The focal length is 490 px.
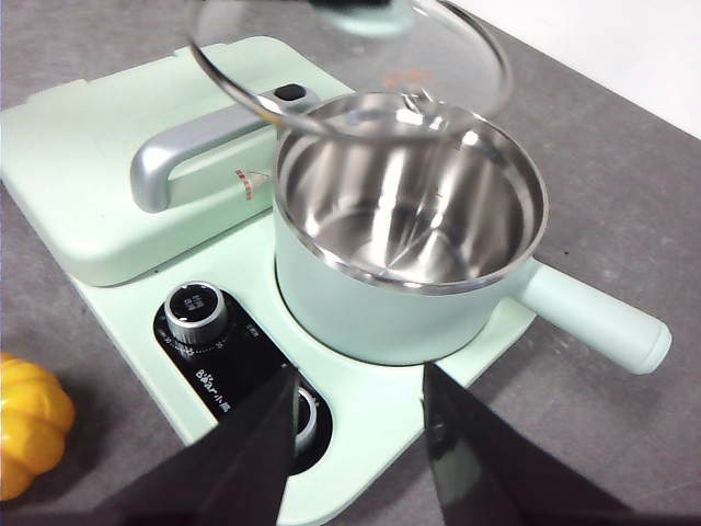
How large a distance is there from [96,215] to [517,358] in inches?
12.07

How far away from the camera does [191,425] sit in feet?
0.86

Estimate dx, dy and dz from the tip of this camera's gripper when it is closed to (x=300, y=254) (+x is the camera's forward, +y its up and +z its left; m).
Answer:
(0.129, 0.033, 0.031)

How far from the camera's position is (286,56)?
0.44 meters

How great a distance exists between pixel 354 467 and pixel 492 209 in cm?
16.7

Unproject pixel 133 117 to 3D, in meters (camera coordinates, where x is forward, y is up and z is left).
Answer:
(0.359, 0.104, 0.163)

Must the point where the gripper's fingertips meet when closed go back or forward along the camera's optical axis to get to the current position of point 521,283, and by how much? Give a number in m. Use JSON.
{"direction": "forward", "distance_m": 0.149}

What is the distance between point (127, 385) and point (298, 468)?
0.474 ft

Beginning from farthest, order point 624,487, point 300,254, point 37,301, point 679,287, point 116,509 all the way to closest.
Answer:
point 679,287 → point 37,301 → point 624,487 → point 300,254 → point 116,509

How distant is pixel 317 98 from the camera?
0.35 metres

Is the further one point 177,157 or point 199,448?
point 177,157

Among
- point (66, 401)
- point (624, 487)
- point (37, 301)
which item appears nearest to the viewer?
point (66, 401)

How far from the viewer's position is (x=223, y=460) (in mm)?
79

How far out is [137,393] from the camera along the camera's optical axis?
325 millimetres

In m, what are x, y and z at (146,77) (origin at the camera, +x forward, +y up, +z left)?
(0.395, 0.147, 0.169)

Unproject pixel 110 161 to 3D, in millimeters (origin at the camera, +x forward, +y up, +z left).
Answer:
(328, 66, 164)

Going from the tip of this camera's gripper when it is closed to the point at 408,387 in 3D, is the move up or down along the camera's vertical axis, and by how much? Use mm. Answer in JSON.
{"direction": "down", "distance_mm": 45}

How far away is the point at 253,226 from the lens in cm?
35.3

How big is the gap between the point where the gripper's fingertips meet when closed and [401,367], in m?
0.18

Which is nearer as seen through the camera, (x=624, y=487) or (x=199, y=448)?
(x=199, y=448)

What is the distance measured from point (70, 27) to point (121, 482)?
20.94 inches

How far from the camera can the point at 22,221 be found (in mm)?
398

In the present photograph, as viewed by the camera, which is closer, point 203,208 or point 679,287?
point 203,208

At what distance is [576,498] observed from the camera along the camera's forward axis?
6.8cm

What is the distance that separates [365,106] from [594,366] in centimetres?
26.0

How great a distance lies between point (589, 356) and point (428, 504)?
0.17 metres

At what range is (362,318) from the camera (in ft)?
0.86
